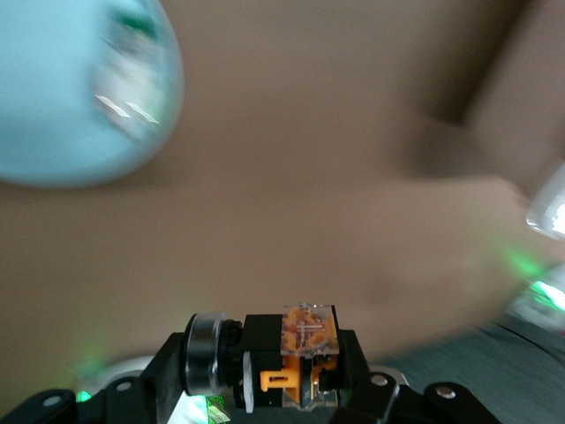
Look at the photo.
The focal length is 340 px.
Depth-wise, the blue plate @ x=62, y=98 exceeds the surface at x=126, y=392 by 5.6 inches.
Given the surface at x=135, y=61 and the orange switch @ x=299, y=354, the farther one from the lens is the surface at x=135, y=61.
Behind the surface at x=96, y=399, at a greater camera distance, sits the surface at x=433, y=237, by 17.9 inches.
The distance from the camera to the surface at x=86, y=116 is 10.3 inches.
Depth comparison of the surface at x=361, y=22 and the surface at x=134, y=49: the farther is the surface at x=361, y=22.
